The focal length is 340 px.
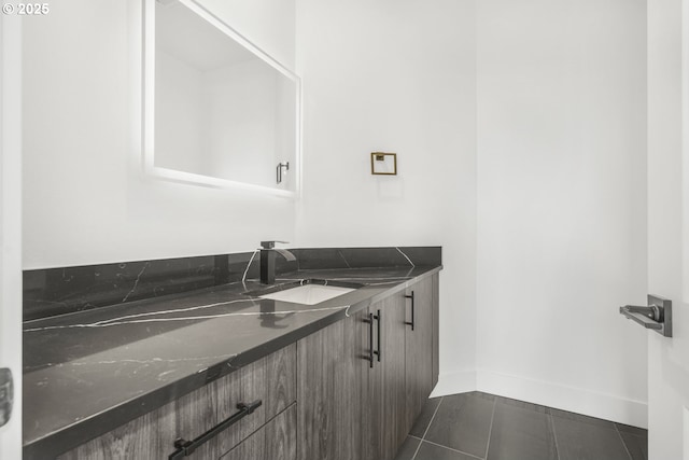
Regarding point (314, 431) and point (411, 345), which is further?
point (411, 345)

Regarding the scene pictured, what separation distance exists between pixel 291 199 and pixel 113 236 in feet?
3.33

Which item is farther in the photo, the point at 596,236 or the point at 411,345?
the point at 596,236

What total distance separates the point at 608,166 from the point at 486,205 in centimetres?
69

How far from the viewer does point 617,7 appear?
1.93 metres

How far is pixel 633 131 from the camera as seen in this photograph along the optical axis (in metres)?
1.89

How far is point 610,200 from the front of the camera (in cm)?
195

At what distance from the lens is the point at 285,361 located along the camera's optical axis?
2.62 ft

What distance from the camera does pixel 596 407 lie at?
77.8 inches

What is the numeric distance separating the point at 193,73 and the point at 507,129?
6.22 ft

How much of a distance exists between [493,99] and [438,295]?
4.48ft

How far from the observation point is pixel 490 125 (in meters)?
2.27

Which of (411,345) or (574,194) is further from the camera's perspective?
(574,194)

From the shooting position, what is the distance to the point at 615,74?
1939 millimetres

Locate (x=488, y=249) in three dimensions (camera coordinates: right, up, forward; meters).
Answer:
(0.97, -0.13, 2.27)

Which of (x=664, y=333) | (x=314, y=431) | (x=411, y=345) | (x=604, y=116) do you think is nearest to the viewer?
(x=664, y=333)

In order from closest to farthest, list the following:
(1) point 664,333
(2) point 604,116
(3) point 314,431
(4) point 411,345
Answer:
(1) point 664,333, (3) point 314,431, (4) point 411,345, (2) point 604,116

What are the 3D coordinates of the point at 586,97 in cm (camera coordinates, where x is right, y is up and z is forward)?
(145, 79, 201)

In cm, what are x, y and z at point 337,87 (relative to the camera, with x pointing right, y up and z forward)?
(-4, 89, 211)

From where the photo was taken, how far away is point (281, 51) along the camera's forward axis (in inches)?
75.7

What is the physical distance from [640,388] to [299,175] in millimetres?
2278

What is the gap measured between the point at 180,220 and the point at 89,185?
1.08 feet

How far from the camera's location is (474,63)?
231 centimetres
